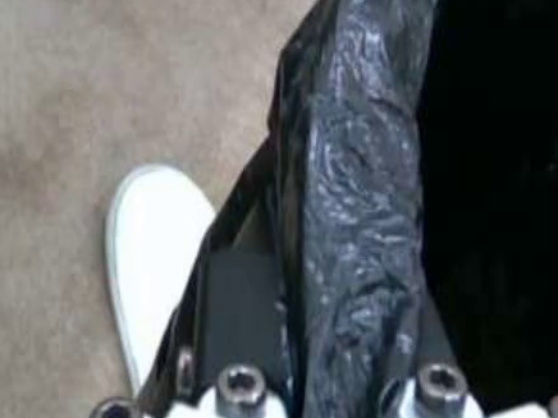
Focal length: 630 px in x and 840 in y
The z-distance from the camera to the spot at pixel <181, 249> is 49.8 cm.
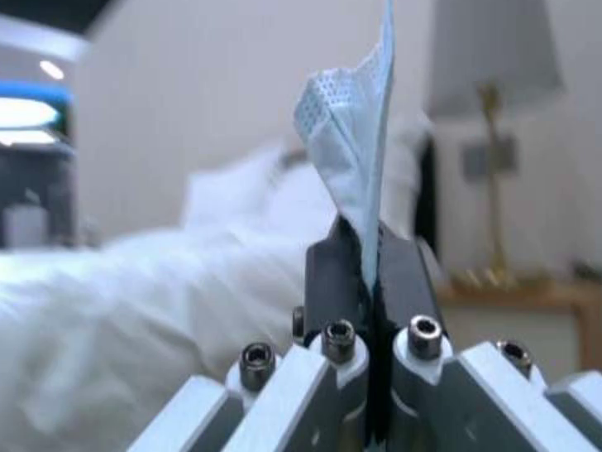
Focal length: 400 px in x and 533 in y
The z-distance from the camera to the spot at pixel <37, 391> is 50.2 cm.
